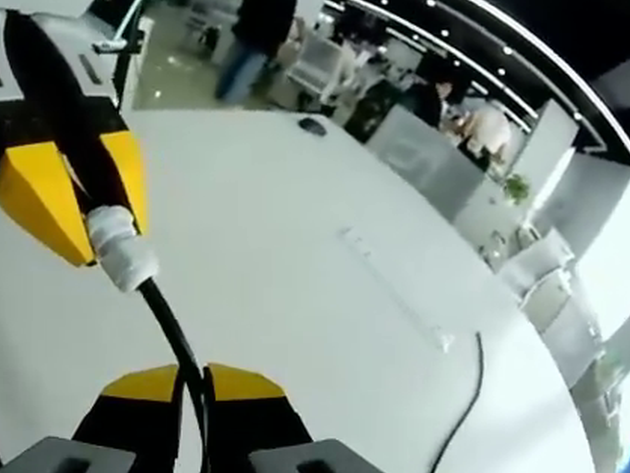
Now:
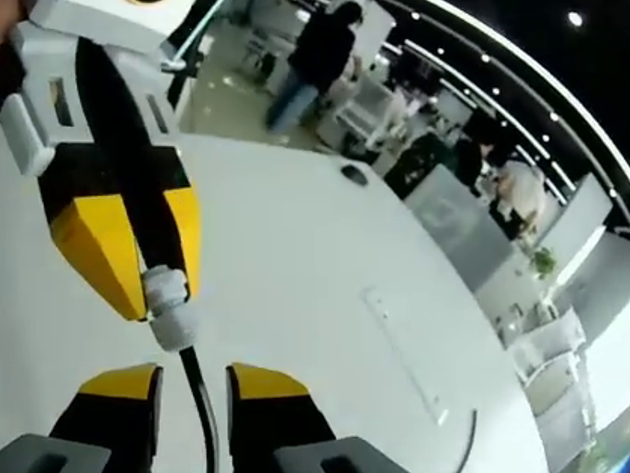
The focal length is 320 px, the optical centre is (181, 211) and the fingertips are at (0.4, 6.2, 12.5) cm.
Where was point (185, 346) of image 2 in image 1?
[142, 279]
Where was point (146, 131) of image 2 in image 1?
[78, 84]
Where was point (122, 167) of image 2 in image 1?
[54, 117]
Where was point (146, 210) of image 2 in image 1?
[82, 153]
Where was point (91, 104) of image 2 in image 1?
[19, 66]
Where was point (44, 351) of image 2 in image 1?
[30, 345]
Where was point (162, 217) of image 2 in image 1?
[99, 159]
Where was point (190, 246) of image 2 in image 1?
[134, 185]
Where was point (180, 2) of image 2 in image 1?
out of view
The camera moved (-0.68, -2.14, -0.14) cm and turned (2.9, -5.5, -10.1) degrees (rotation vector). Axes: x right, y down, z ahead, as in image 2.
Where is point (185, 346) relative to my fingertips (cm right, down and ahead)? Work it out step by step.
Match in image 1: (142, 279)
Lens distortion: too large to triangulate
Estimated depth: about 11.4 cm
Right of the camera: about 0.1 cm
Down from the camera: about 5.1 cm
From the fingertips = (right, down, depth) - fingertips = (0.1, 5.1, 11.4) - (0.4, 6.2, 12.5) = (-0.3, -1.1, -1.1) cm
Is that point where the fingertips would close? maybe
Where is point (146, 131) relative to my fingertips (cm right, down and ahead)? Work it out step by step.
Match in image 1: (78, 84)
Lens distortion: too large to triangulate
Estimated depth: about 14.4 cm
Right of the camera = (x - centre x) * depth / focal length = (146 - 181) * 14.4 / 320 = -1.6 cm
Down from the camera = (y - centre y) * depth / focal length = (131 - 211) * 14.4 / 320 = -3.6 cm
From the fingertips = (right, down, depth) - fingertips = (-1.6, -3.6, 14.4) - (0.4, 6.2, 12.5) = (-2.0, -9.8, 1.9) cm
Is that point where the fingertips would close? no
